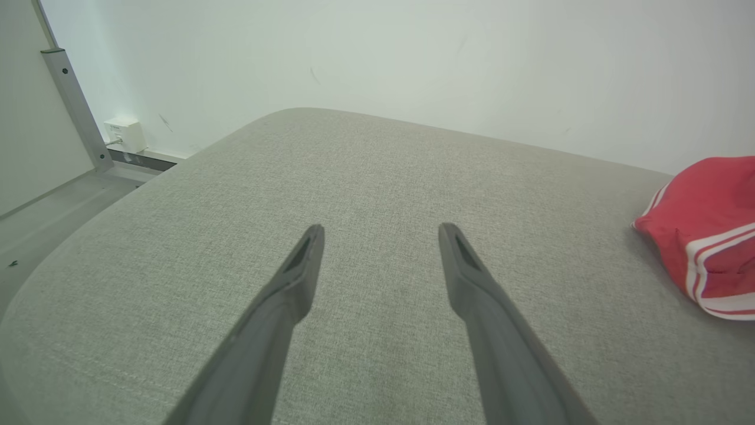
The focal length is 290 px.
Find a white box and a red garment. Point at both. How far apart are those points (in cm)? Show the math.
White box: pixel (121, 127), depth ≈ 77.4 cm
Red garment: pixel (696, 220), depth ≈ 24.6 cm
Gap across the image ≈ 105.8 cm
Depth gap = 77.4 - 24.6 = 52.8 cm
Straight-line distance = √(gap across the image² + depth gap²) = √(105.8² + 52.8²) = 118.2 cm
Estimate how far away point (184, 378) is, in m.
0.17
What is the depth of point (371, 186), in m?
0.30
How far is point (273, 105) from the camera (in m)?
0.70
